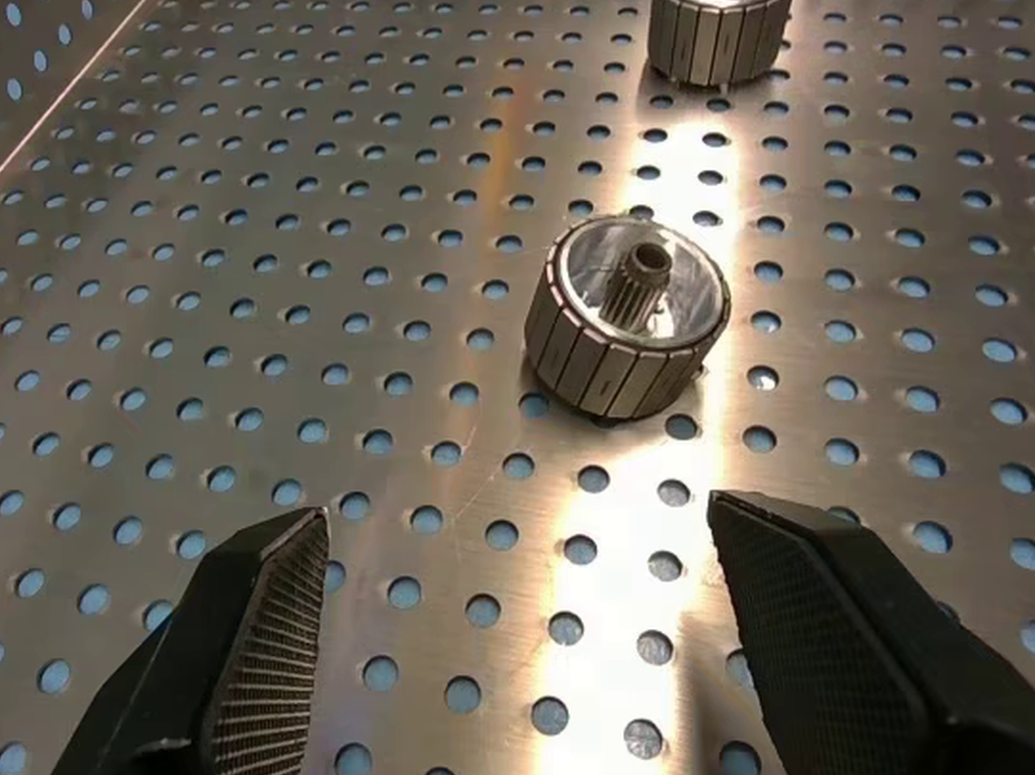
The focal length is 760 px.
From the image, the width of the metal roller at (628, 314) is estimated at 3.5 centimetres.
